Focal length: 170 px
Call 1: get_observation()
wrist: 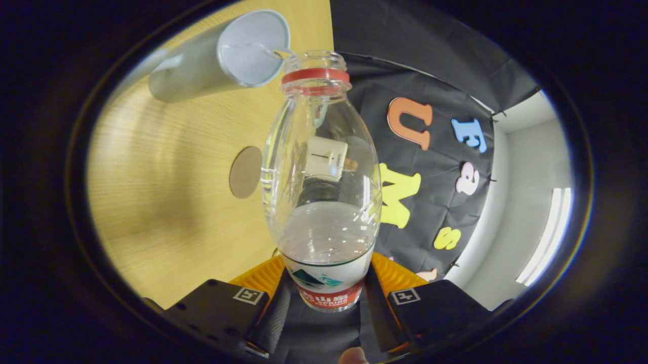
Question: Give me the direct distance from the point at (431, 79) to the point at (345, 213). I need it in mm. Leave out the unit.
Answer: 1342

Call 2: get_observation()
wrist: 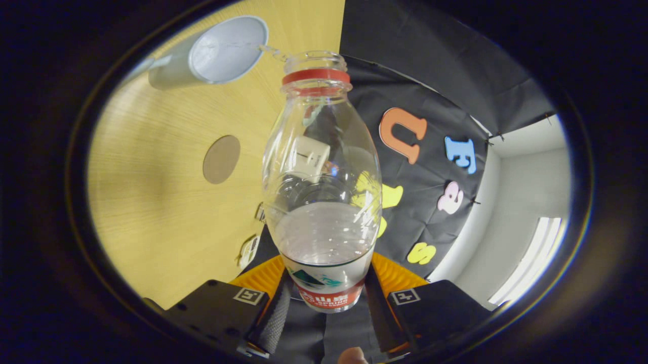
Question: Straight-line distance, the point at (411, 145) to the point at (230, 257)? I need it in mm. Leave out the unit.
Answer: 1156

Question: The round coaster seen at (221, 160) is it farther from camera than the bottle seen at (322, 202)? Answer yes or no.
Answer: Yes.

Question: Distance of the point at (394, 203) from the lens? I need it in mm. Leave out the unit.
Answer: 934

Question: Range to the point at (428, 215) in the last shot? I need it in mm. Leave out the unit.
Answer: 979

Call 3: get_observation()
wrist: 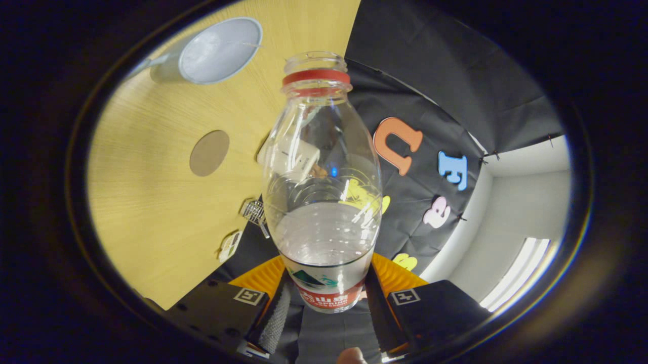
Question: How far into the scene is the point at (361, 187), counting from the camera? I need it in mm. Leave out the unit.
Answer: 79

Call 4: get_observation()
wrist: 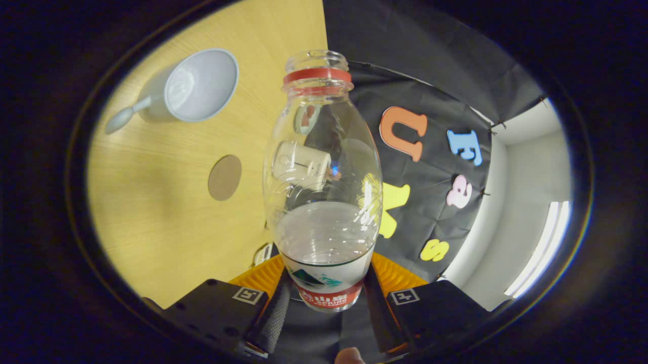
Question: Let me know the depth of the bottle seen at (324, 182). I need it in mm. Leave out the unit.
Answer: 70

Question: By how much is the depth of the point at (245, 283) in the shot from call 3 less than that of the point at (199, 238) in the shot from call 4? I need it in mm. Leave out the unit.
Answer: 185

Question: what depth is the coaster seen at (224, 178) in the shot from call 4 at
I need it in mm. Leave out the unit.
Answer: 325

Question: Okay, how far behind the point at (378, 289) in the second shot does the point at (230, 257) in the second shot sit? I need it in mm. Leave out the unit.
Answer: 421

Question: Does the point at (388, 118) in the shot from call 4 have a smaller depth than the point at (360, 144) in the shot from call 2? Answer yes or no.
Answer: No.

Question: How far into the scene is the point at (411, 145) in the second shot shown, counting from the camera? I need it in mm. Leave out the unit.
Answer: 911

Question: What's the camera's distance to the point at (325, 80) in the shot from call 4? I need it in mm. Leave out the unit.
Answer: 63

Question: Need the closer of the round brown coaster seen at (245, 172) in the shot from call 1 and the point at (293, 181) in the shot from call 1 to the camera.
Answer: point at (293, 181) in the shot from call 1

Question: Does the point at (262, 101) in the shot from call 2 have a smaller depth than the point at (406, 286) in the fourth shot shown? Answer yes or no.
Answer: No.

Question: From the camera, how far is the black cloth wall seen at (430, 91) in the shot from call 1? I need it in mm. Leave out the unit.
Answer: 784

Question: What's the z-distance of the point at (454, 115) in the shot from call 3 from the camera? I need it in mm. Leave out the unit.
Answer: 834

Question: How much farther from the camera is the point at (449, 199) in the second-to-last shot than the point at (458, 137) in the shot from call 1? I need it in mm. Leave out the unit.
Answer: 189

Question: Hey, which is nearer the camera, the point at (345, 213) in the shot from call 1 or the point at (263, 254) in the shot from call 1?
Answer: point at (345, 213) in the shot from call 1

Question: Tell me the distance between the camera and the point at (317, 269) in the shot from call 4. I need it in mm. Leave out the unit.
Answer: 82

